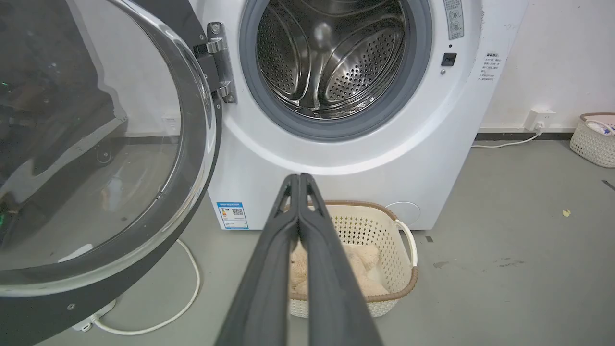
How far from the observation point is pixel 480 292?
1.800ft

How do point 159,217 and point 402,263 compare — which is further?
point 402,263

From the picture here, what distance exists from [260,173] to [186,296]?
35.2cm

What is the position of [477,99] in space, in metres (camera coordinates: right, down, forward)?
(0.323, -0.127, 0.432)

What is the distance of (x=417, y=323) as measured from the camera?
50.2 centimetres

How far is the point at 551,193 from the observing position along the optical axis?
0.796m

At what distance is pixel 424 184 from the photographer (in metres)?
0.559

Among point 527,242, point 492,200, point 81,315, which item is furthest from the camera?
point 492,200

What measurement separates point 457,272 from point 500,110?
32.22 inches

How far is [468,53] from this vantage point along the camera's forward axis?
40.0cm

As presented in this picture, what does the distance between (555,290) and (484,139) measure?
73.8 cm

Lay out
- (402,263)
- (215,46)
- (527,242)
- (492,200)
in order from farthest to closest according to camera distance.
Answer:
(492,200), (527,242), (402,263), (215,46)

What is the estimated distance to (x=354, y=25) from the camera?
0.681m

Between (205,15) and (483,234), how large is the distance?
2.889 ft

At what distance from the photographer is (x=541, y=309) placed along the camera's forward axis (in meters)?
0.505

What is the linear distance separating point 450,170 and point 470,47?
0.260 m

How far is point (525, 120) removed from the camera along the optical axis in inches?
40.56

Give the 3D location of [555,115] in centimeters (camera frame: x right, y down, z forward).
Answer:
(113.3, -23.7, 100.5)

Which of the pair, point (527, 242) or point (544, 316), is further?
point (527, 242)

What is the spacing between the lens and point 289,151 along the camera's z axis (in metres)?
0.534

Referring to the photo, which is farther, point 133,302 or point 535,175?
point 535,175

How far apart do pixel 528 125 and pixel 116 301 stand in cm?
163.9

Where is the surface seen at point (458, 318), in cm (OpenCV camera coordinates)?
(33.9, 33.7, 50.5)
